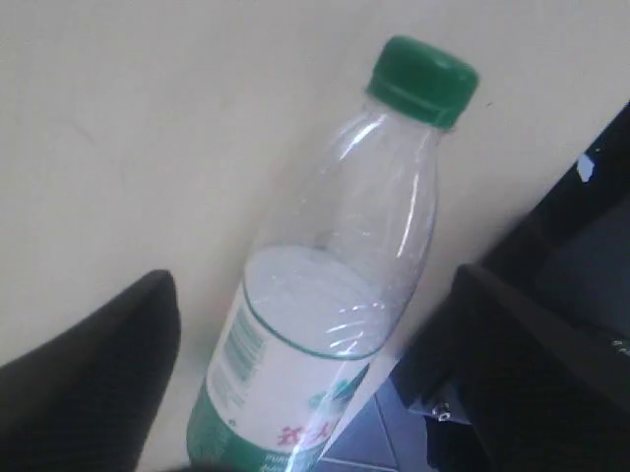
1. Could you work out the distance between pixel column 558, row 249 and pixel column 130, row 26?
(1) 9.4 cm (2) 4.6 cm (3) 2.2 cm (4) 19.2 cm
4
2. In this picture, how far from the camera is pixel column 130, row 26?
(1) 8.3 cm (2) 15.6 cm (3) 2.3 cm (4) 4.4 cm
2
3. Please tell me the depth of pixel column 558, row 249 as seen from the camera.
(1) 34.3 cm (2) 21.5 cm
2
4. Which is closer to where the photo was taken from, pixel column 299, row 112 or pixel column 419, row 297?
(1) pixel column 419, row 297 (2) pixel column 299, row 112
2
